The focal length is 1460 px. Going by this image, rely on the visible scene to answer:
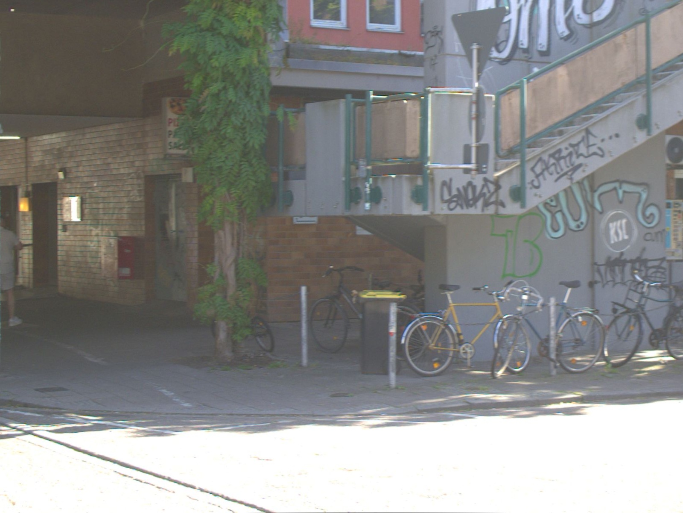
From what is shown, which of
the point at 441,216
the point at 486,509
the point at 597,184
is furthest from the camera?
the point at 597,184

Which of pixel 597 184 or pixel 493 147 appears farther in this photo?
pixel 597 184

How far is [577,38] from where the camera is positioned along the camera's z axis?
60.1 feet

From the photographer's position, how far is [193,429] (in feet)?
42.1

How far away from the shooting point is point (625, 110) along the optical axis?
18.0 metres

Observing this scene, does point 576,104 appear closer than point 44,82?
Yes

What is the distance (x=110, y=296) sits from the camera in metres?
27.4

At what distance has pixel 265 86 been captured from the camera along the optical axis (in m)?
17.1

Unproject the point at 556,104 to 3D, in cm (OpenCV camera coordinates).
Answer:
(241, -170, 1637)

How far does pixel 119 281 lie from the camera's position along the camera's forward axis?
88.8ft

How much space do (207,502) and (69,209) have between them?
67.4 feet

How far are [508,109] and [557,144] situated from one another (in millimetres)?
1931

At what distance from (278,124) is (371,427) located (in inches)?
217

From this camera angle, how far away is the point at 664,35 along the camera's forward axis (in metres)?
17.2

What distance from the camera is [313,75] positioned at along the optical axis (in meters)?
21.1

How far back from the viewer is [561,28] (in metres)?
18.2

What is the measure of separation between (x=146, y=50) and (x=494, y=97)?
36.9 ft

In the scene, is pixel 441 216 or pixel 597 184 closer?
pixel 441 216

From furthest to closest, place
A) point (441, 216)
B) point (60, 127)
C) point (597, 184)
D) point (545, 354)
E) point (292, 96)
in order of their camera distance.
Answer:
point (60, 127), point (292, 96), point (597, 184), point (545, 354), point (441, 216)

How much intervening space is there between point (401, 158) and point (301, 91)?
18.4 ft

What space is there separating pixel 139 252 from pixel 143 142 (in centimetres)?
192

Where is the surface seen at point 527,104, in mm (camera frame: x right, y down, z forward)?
(2061, -1670, 16190)

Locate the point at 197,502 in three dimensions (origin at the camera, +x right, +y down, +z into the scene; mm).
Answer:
(-893, 1512, 9096)
